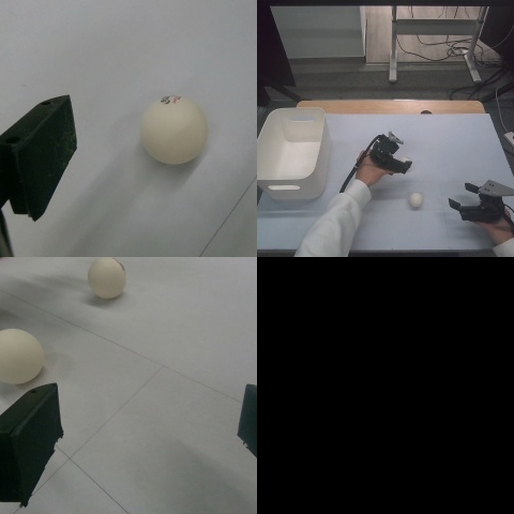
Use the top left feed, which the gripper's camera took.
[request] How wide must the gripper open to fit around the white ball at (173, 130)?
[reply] Probably around 1.5 inches.
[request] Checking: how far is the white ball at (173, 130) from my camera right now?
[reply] The camera is 4.7 inches from the white ball at (173, 130).
